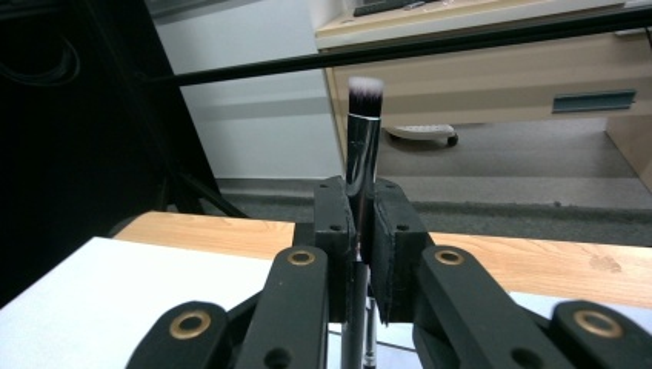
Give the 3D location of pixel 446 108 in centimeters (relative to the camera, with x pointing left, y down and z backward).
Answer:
(-47.3, -29.5, -129.7)

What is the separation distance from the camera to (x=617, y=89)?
1.072 metres

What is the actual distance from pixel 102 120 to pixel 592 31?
5.226ft

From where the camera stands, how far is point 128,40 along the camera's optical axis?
1.286 meters

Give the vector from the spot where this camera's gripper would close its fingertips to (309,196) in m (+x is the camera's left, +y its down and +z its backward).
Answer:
(0.085, 0.052, -1.558)

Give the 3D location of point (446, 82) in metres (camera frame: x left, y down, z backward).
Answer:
(-0.452, -0.380, -1.240)

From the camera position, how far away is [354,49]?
38.12 inches

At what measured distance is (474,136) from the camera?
6.061ft

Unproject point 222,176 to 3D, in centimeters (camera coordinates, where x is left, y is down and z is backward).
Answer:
(56.5, -4.5, -183.7)

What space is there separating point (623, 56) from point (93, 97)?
183.7 cm

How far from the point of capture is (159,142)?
143.3 cm

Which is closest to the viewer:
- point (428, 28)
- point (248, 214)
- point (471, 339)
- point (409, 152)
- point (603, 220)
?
point (471, 339)

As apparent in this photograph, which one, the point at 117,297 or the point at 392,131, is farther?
the point at 392,131

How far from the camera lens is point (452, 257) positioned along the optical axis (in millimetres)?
71

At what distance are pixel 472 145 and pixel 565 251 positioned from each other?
1.526 meters

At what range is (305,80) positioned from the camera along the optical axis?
4.573 ft

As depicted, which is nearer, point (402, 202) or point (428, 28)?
point (402, 202)

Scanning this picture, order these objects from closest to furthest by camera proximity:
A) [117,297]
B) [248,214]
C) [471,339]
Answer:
[471,339]
[117,297]
[248,214]

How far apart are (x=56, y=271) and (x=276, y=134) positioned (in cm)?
116.5

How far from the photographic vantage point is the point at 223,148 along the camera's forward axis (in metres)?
1.728

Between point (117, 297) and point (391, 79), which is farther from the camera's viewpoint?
point (391, 79)

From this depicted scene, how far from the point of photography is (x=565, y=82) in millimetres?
1113

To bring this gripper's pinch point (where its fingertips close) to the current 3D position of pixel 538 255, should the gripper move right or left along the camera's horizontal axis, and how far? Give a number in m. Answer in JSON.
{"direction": "right", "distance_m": 0.224}

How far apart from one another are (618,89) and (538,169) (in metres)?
0.470

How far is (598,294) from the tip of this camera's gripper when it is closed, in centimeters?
33.3

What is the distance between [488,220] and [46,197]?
1607 mm

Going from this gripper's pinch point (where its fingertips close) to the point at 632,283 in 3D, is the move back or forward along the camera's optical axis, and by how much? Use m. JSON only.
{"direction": "forward", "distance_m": 0.201}
